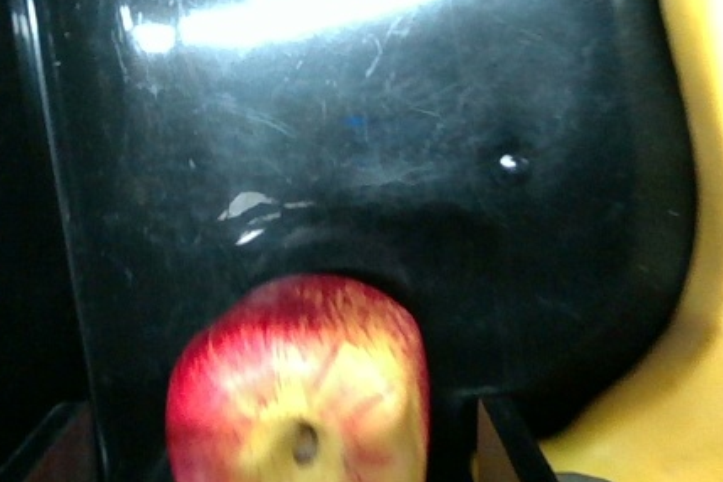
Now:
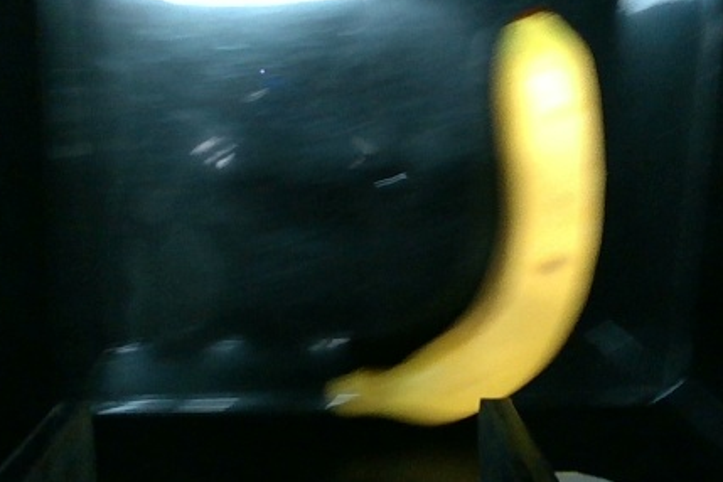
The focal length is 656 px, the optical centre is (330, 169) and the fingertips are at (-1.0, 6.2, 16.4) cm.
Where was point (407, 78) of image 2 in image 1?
[508, 8]
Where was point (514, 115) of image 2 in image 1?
[702, 24]
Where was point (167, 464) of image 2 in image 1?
out of view
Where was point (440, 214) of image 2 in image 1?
[592, 199]
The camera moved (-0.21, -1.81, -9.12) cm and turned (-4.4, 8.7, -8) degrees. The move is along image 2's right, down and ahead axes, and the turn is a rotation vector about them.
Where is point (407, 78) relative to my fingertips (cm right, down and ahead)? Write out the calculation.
In image 1: (508, 8)
Lens distortion: small
With the camera's turn undone = (508, 8) rotated by (4.4, -8.7, 8) degrees = (431, -21)
Parallax in y = -21 − 78 = -99 px
Pixels from centre = -21 − 169 = -190 px
Depth = (focal length × move down − pixels from centre × move ahead) / parallax = (656 × (-1.81) − (-190) × (-9.12)) / (-99) = (-1187.36 − 1732.8) / (-99) = -2920.16 / (-99) = 29.5 cm
Right of the camera = (x − centre x) × depth / focal length = (407 − 330) × 29.5 / 656 = 3.5 cm
Down from the camera = (y − centre y) × depth / focal length = (78 − 169) × 29.5 / 656 = -4.1 cm
Offset = (right, down, depth) − fingertips = (3.5, -4.1, 29.5) − (-1.0, 6.2, 16.4) = (4.5, -10.3, 13.1) cm
Is that point where the fingertips would close? no
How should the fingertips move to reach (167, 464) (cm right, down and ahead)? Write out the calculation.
In image 1: out of view, so can't triangulate
Estimated depth ≈ 27.9 cm
Right of the camera ≈ -7.0 cm
Down from the camera ≈ 12.7 cm
Offset = (right, down, depth) − fingertips = (-7.0, 12.7, 27.9) − (-1.0, 6.2, 16.4) = (-6.0, 6.5, 11.5) cm
Is that point where the fingertips would close? no
